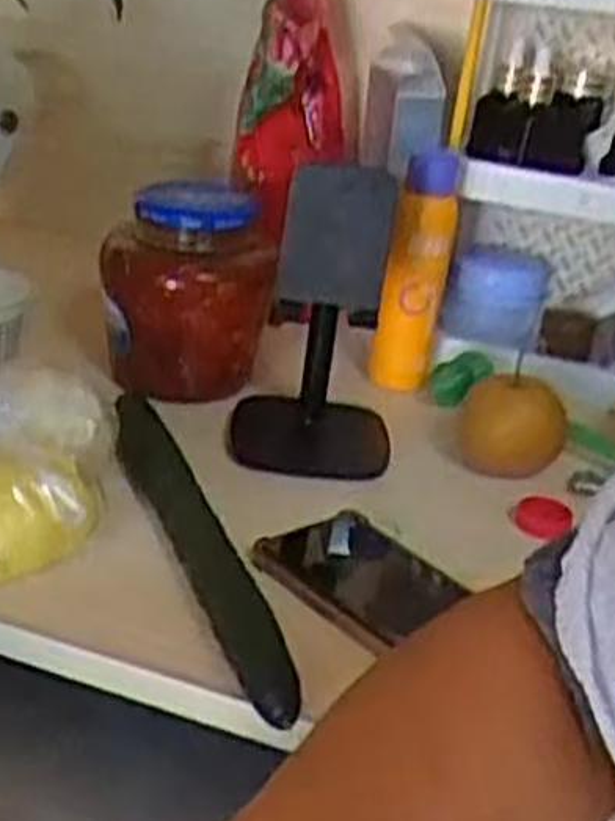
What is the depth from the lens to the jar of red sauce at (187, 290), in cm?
82.1
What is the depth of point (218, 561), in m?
0.615
